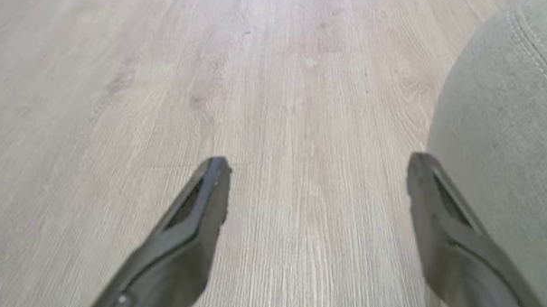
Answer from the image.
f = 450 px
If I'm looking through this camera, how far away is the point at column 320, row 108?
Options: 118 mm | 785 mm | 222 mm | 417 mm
785 mm
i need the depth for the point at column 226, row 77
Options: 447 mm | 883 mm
883 mm
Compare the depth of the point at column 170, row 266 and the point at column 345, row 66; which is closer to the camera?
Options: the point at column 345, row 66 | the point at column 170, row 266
the point at column 170, row 266
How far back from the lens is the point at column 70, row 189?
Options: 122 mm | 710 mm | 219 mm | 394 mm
710 mm
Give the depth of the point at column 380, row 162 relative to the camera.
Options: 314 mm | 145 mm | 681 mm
681 mm
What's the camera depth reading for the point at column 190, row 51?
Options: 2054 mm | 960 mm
960 mm
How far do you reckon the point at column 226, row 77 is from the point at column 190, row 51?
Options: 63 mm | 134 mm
134 mm
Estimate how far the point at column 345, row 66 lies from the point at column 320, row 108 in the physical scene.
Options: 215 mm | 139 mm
139 mm
